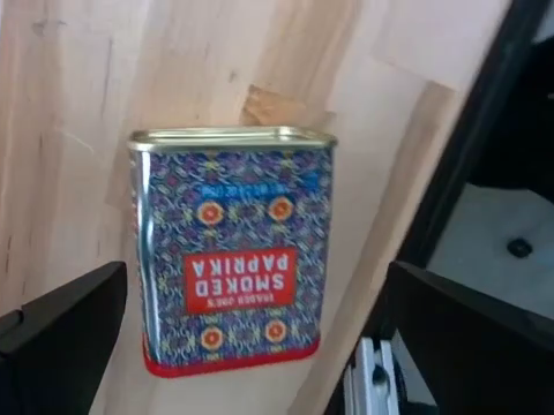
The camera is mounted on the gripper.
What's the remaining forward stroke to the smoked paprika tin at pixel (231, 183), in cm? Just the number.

1.2

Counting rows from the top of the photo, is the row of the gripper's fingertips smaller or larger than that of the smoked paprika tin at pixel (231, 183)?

larger

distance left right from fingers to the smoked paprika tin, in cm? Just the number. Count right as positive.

-0.9

